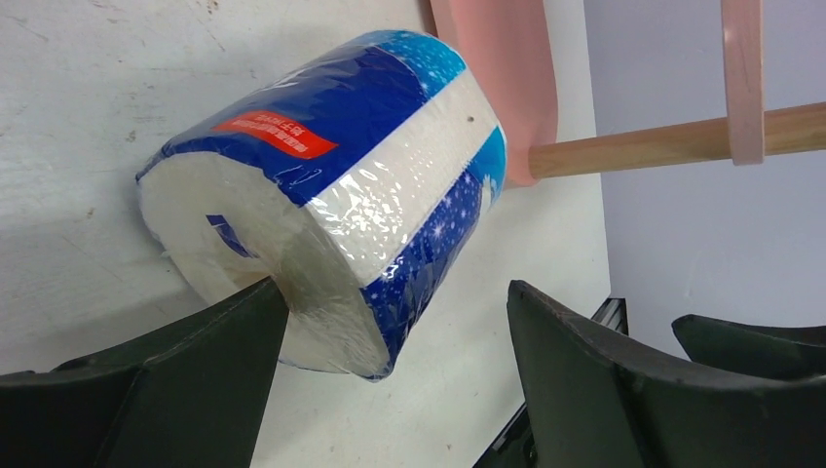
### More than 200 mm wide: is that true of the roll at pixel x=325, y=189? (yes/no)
no

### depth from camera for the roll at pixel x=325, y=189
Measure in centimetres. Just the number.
11.0

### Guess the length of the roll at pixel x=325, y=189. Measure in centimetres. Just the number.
14.4

